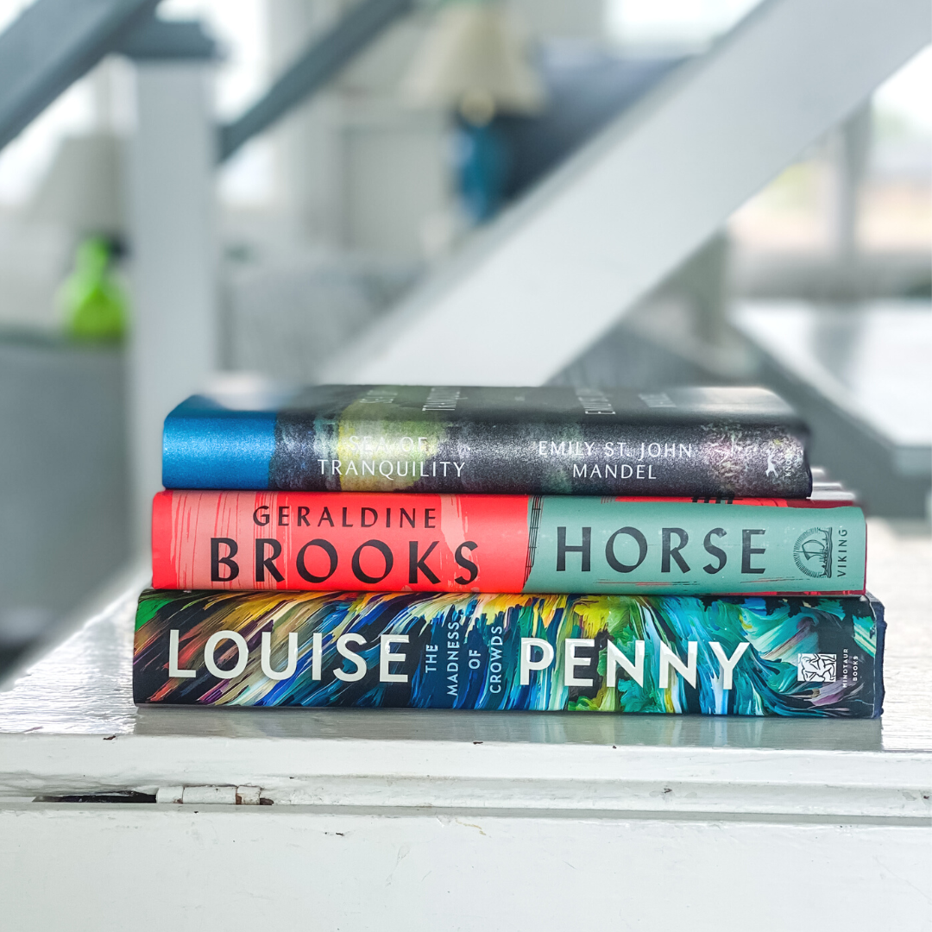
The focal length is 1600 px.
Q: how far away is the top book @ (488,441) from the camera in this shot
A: about 530 mm
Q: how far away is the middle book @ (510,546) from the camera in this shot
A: about 525 mm
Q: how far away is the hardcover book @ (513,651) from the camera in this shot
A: about 524 mm
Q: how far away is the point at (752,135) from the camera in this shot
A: about 660 mm
